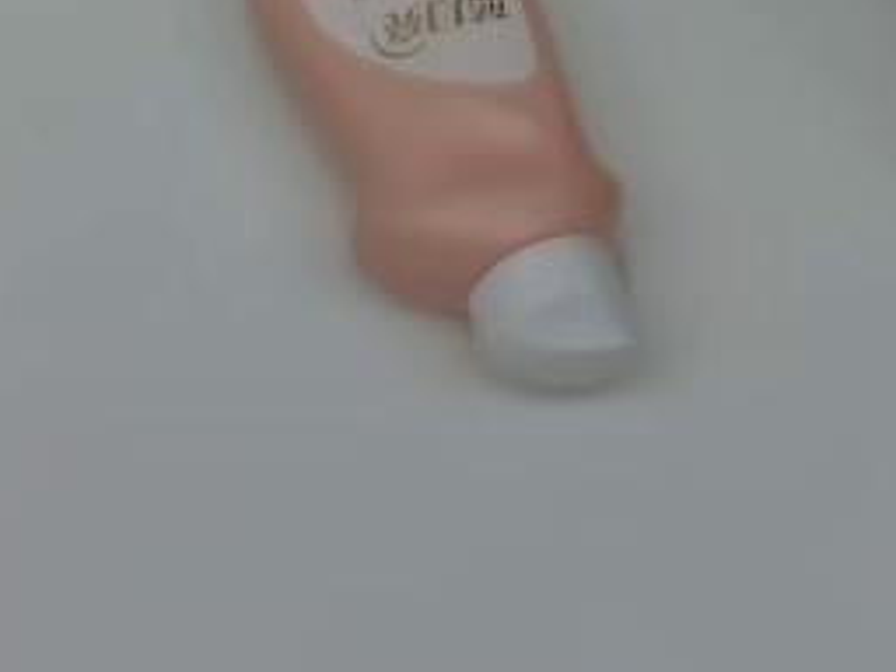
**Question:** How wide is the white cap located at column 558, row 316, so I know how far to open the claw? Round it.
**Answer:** 3 centimetres.

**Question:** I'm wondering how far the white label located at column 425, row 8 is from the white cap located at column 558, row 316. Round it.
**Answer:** 7 centimetres.

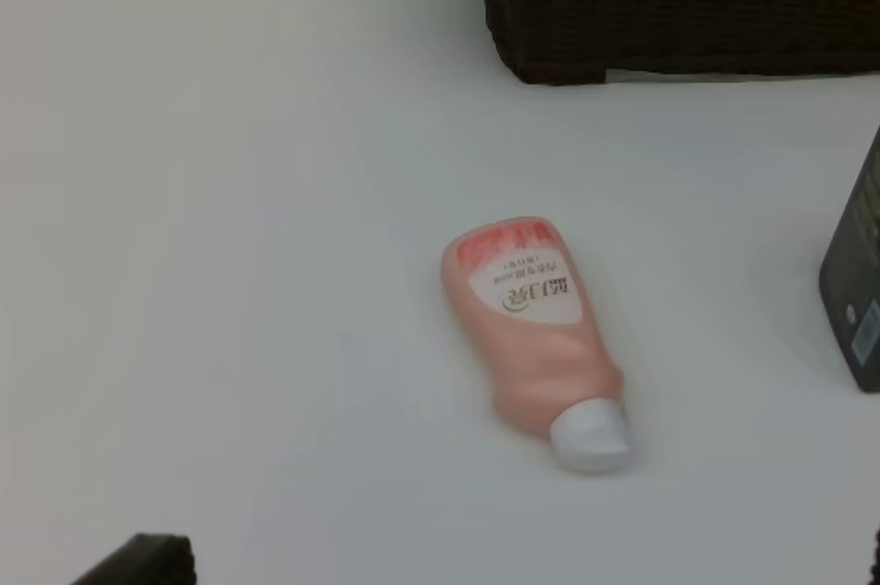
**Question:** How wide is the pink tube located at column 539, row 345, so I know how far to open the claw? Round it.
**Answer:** 5 centimetres.

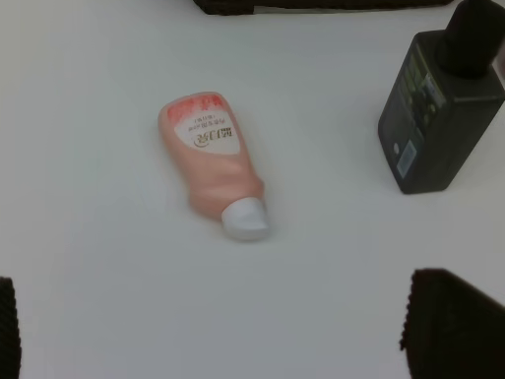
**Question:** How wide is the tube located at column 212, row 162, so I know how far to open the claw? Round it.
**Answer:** 5 centimetres.

